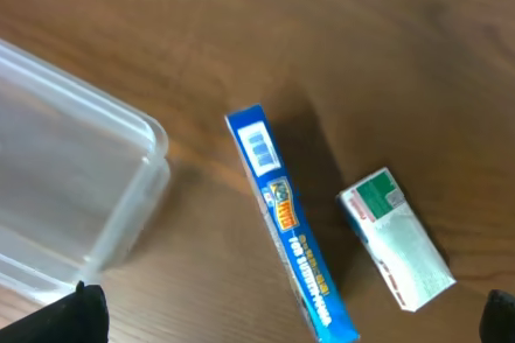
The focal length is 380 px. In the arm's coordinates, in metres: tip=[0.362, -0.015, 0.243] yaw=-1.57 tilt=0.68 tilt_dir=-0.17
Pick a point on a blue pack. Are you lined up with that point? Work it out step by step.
Blue pack: at (324, 309)
Where the gripper would land if lowered straight down: (255, 284)
Gap right in the image: about 0.040 m
Gap up in the image: about -0.011 m
Image right, in the arm's axes = (cos(yaw), sin(yaw)) = (cos(-1.57), sin(-1.57)) = (0.001, -1.000)
Image up, in the arm's axes = (-sin(yaw), cos(yaw)) = (1.000, 0.001)
Move = gap right * image right + gap up * image up = 0.040 * (0.001, -1.000) + (-0.011) * (1.000, 0.001) = (-0.011, -0.040) m
Goal = tip + move = (0.362, -0.015) + (-0.011, -0.040) = (0.351, -0.055) m
Length of the move = sqrt((-0.011)^2 + (-0.040)^2) = 0.041 m
Lined up (within 0.02 m)? 0.041 >= 0.02, so no
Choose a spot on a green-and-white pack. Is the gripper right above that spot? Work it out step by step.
Green-and-white pack: at (411, 265)
Where the gripper would land if lowered straight down: (255, 284)
Gap right in the image: about 0.132 m
Gap up in the image: about 0.019 m
Image right, in the arm's axes = (cos(yaw), sin(yaw)) = (cos(-1.57), sin(-1.57)) = (0.001, -1.000)
Image up, in the arm's axes = (-sin(yaw), cos(yaw)) = (1.000, 0.001)
Move = gap right * image right + gap up * image up = 0.132 * (0.001, -1.000) + 0.019 * (1.000, 0.001) = (0.019, -0.132) m
Goal = tip + move = (0.362, -0.015) + (0.019, -0.132) = (0.381, -0.147) m
Length of the move = sqrt(0.019^2 + (-0.132)^2) = 0.133 m
Lined up (within 0.02 m)? 0.133 >= 0.02, so no
